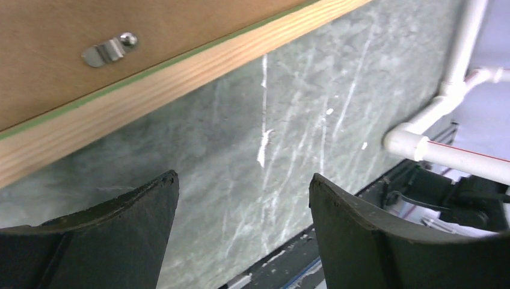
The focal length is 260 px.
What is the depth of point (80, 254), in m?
0.065
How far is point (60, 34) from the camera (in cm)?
9.4
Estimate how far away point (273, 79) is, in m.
0.185
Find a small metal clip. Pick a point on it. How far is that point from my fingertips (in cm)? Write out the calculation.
Where the fingertips would meet: at (243, 176), depth ≈ 14.9 cm
Small metal clip: at (109, 51), depth ≈ 10.5 cm
Forward = object depth - fingertip depth = 10.5 - 14.9 = -4.4 cm
Right of the fingertips ≈ -5.3 cm
Down from the fingertips ≈ -5.6 cm
Distance = √(forward² + right² + down²) = √((-4.4)² + (-5.3)² + (-5.6)²) = 8.9 cm
